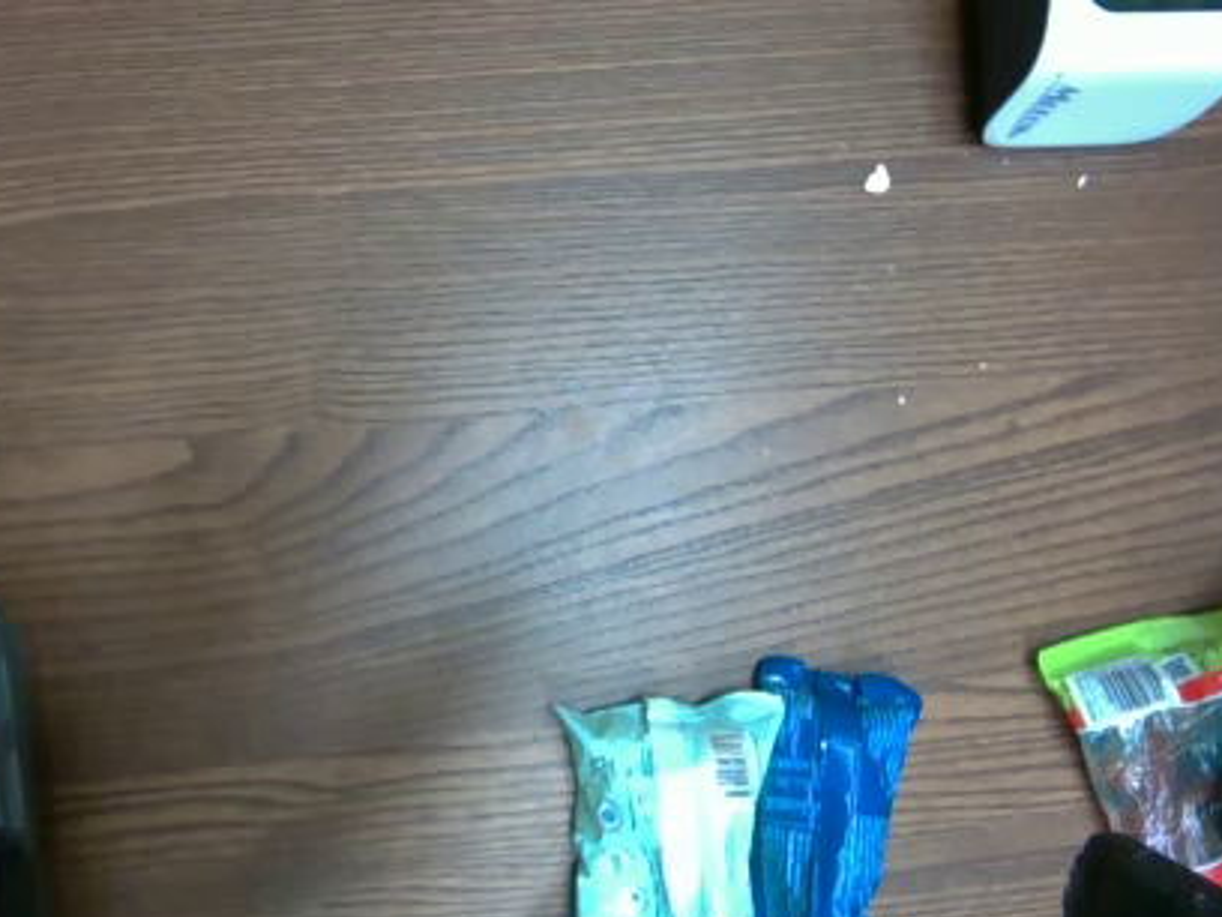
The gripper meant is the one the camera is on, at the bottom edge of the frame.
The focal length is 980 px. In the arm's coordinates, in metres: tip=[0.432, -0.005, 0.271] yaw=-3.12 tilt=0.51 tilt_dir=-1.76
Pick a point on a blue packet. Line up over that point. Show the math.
Blue packet: pixel (795, 879)
Spot straight below the gripper: (449, 657)
Gap right in the picture ≈ 0.124 m
Gap up in the picture ≈ -0.078 m
Picture right, in the arm's axes = (cos(yaw), sin(yaw)) = (cos(-3.12), sin(-3.12)) = (-1.000, -0.022)
Picture up, in the arm's axes = (-sin(yaw), cos(yaw)) = (0.022, -1.000)
Move = gap right · picture right + gap up · picture up = 0.124 · (-1.000, -0.022) + (-0.078) · (0.022, -1.000) = (-0.126, 0.075) m
Goal = tip + move = (0.432, -0.005) + (-0.126, 0.075) = (0.306, 0.070) m
Length of the move = √((-0.126)² + 0.075²) = 0.147 m
Lined up before moving (within 0.02 m)? 0.147 ≥ 0.02, so no
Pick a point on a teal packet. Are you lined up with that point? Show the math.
Teal packet: pixel (669, 759)
Spot straight below the gripper: (449, 657)
Gap right in the picture ≈ 0.079 m
Gap up in the picture ≈ -0.035 m
Picture right, in the arm's axes = (cos(yaw), sin(yaw)) = (cos(-3.12), sin(-3.12)) = (-1.000, -0.022)
Picture up, in the arm's axes = (-sin(yaw), cos(yaw)) = (0.022, -1.000)
Move = gap right · picture right + gap up · picture up = 0.079 · (-1.000, -0.022) + (-0.035) · (0.022, -1.000) = (-0.080, 0.033) m
Goal = tip + move = (0.432, -0.005) + (-0.080, 0.033) = (0.352, 0.028) m
Length of the move = √((-0.080)² + 0.033²) = 0.087 m
Lined up (within 0.02 m)? 0.087 ≥ 0.02, so no
